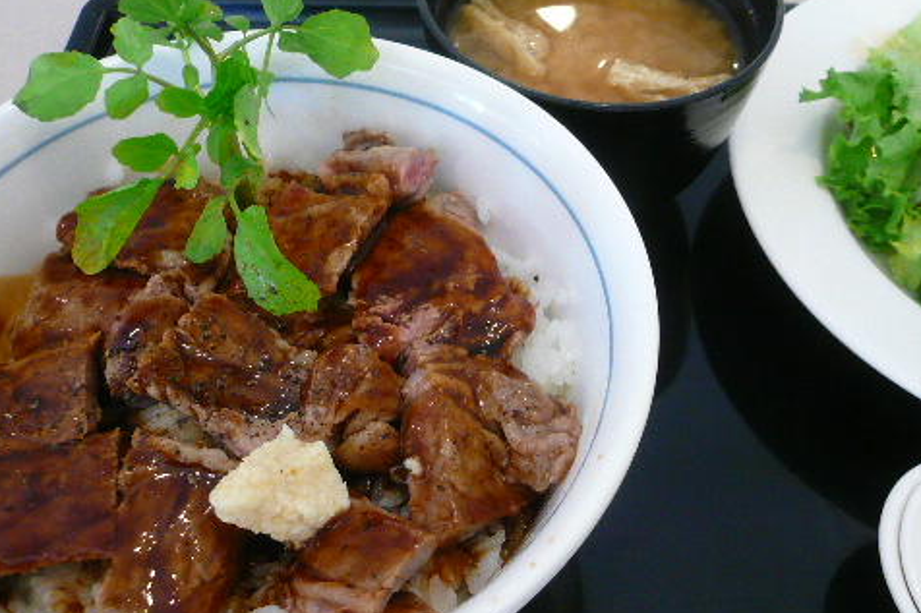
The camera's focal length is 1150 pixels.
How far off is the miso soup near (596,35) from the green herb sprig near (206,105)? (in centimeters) 14.5 centimeters
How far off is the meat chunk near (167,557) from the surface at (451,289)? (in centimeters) 8.9 centimeters
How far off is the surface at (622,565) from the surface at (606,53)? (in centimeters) 16.1 centimeters
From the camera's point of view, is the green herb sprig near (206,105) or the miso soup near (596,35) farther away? the miso soup
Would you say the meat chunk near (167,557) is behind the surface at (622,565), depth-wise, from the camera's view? nope
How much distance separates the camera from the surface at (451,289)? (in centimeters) 28.0 centimeters
